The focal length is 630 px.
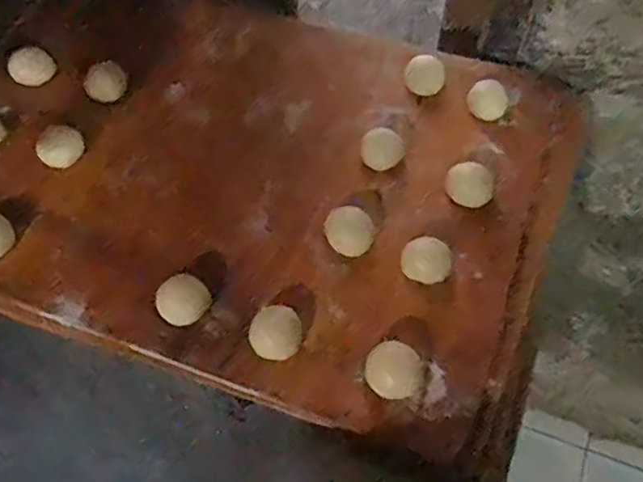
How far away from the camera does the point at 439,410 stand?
19.70 inches

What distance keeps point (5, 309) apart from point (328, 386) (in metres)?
0.30

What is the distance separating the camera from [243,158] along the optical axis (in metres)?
0.64

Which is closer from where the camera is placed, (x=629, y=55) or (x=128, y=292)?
(x=128, y=292)

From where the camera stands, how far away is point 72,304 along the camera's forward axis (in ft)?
1.82

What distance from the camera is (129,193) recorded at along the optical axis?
0.61 meters

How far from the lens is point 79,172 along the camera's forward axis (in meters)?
0.63

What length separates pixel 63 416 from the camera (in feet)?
1.73

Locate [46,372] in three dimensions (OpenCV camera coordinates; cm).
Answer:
(-24.0, 11.5, 54.4)

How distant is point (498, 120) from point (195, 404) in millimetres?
414

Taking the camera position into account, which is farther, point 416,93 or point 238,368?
point 416,93

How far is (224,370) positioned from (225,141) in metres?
0.24

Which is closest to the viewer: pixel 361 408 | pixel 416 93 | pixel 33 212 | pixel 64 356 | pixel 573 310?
pixel 361 408

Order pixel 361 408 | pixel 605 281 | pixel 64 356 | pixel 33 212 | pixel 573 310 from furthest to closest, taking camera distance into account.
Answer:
pixel 573 310, pixel 605 281, pixel 33 212, pixel 64 356, pixel 361 408

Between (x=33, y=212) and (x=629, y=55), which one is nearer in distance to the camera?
(x=33, y=212)

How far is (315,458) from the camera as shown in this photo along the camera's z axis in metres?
0.50

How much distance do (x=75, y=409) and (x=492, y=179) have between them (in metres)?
0.43

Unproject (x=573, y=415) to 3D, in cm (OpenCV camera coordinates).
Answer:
(58.8, 40.7, 146.5)

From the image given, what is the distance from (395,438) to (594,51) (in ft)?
1.60

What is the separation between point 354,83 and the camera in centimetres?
69.3

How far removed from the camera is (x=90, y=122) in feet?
2.16

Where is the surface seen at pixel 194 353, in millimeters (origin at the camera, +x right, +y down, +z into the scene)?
(-106, 94, 523)

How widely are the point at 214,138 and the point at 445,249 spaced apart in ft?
0.85
